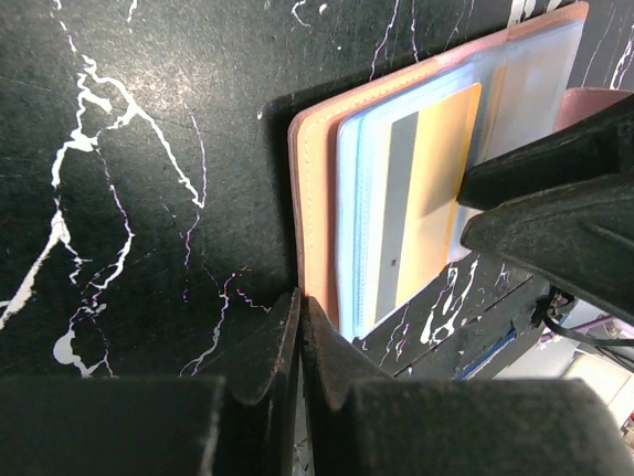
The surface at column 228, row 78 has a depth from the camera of 10 cm.
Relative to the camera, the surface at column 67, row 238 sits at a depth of 9 cm.
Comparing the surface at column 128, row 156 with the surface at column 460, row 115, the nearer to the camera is the surface at column 128, row 156.
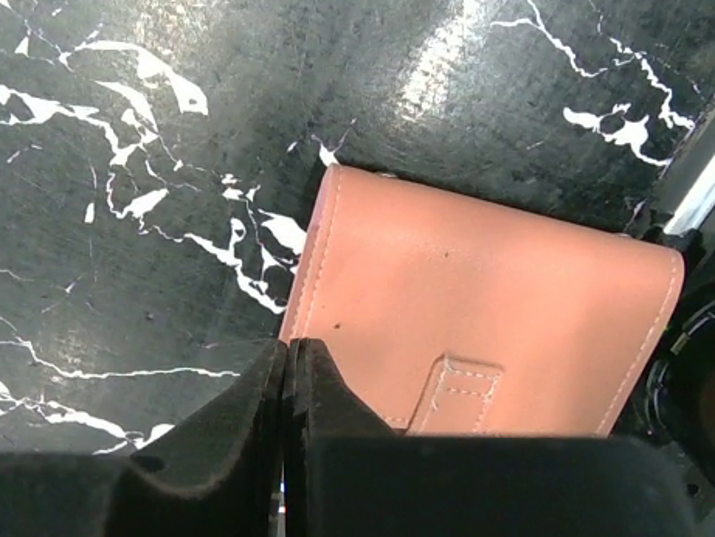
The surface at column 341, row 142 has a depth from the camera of 17 cm.
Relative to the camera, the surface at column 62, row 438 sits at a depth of 20 cm.
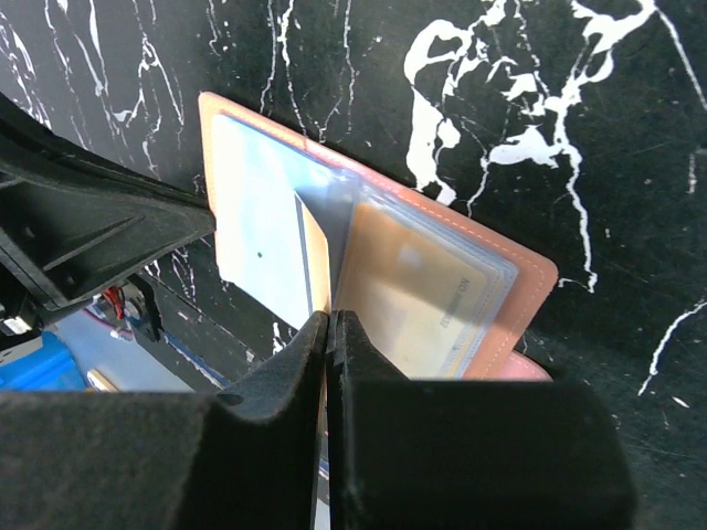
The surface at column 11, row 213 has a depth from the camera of 18 cm.
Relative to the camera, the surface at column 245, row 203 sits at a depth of 20 cm.
